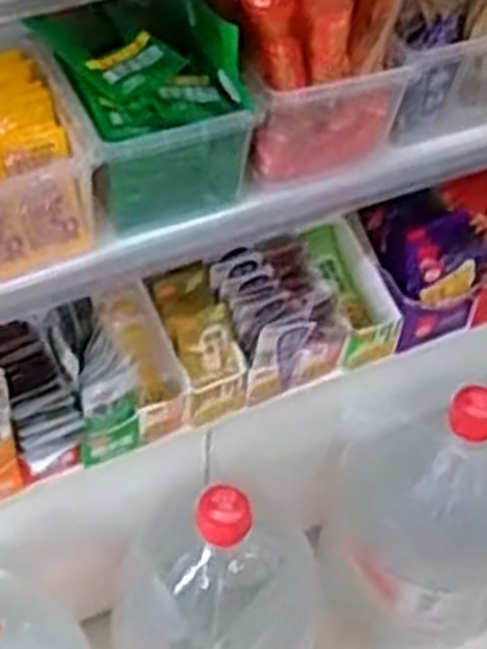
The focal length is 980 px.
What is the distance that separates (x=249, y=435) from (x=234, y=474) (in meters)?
0.053

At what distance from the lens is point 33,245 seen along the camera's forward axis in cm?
86.2

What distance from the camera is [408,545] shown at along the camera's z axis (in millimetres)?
1265

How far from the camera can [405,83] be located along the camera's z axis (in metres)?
0.902

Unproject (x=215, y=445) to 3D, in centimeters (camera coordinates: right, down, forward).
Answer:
(-3.8, 15.4, 125.2)

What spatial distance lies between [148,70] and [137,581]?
0.619m

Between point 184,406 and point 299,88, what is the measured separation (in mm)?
414

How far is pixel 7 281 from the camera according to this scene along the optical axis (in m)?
0.865

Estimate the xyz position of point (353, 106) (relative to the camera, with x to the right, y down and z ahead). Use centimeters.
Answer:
(9.8, -19.8, 89.6)

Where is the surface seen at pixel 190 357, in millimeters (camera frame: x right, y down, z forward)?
(-61, 38, 1107)

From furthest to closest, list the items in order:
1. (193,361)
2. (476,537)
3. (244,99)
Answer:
1. (476,537)
2. (193,361)
3. (244,99)

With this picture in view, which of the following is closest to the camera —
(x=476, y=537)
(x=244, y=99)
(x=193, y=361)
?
(x=244, y=99)

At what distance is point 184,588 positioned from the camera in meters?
1.078

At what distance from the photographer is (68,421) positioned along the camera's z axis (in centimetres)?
102.3

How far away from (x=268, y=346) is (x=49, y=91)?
384 millimetres

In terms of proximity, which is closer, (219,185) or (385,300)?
(219,185)

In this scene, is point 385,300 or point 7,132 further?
point 385,300

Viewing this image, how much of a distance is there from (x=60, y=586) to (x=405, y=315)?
584mm

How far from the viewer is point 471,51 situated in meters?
0.935

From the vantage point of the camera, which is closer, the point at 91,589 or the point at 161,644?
the point at 161,644

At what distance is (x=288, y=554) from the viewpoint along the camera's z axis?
1.133 metres

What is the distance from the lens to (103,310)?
113.8cm

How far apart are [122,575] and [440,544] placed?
394 millimetres
